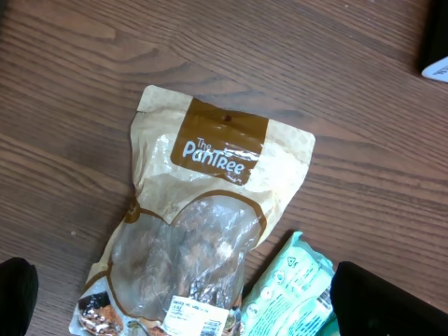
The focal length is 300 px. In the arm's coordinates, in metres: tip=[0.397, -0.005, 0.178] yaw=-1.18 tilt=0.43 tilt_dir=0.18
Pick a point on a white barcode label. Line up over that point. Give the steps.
White barcode label: at (321, 299)
Going straight down, the gripper lands at: (161, 204)
Offset right in the picture ≈ 0.146 m
Offset up in the picture ≈ -0.088 m
Picture right, in the arm's axes = (cos(yaw), sin(yaw)) = (cos(-1.18), sin(-1.18)) = (0.381, -0.925)
Picture up, in the arm's axes = (-sin(yaw), cos(yaw)) = (0.925, 0.381)
Move = offset right × picture right + offset up × picture up = 0.146 × (0.381, -0.925) + (-0.088) × (0.925, 0.381) = (-0.026, -0.169) m
New position = tip + move = (0.397, -0.005) + (-0.026, -0.169) = (0.371, -0.174) m
Distance to move = √((-0.026)² + (-0.169)²) = 0.171 m
Lined up to begin with (within 0.02 m)? 0.171 ≥ 0.02, so no
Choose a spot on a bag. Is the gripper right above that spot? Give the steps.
Bag: at (221, 160)
Going straight down, the gripper lands at: (161, 204)
Offset right in the picture ≈ 0.050 m
Offset up in the picture ≈ 0.036 m
Picture right, in the arm's axes = (cos(yaw), sin(yaw)) = (cos(-1.18), sin(-1.18)) = (0.381, -0.925)
Picture up, in the arm's axes = (-sin(yaw), cos(yaw)) = (0.925, 0.381)
Move = offset right × picture right + offset up × picture up = 0.050 × (0.381, -0.925) + 0.036 × (0.925, 0.381) = (0.052, -0.033) m
New position = tip + move = (0.397, -0.005) + (0.052, -0.033) = (0.449, -0.038) m
Distance to move = √(0.052² + (-0.033)²) = 0.062 m
Lined up (within 0.02 m)? 0.062 ≥ 0.02, so no
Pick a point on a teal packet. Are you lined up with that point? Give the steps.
Teal packet: at (286, 306)
Going straight down, the gripper lands at: (161, 204)
Offset right in the picture ≈ 0.114 m
Offset up in the picture ≈ -0.094 m
Picture right, in the arm's axes = (cos(yaw), sin(yaw)) = (cos(-1.18), sin(-1.18)) = (0.381, -0.925)
Picture up, in the arm's axes = (-sin(yaw), cos(yaw)) = (0.925, 0.381)
Move = offset right × picture right + offset up × picture up = 0.114 × (0.381, -0.925) + (-0.094) × (0.925, 0.381) = (-0.044, -0.141) m
New position = tip + move = (0.397, -0.005) + (-0.044, -0.141) = (0.353, -0.146) m
Distance to move = √((-0.044)² + (-0.141)²) = 0.148 m
Lined up (within 0.02 m)? 0.148 ≥ 0.02, so no
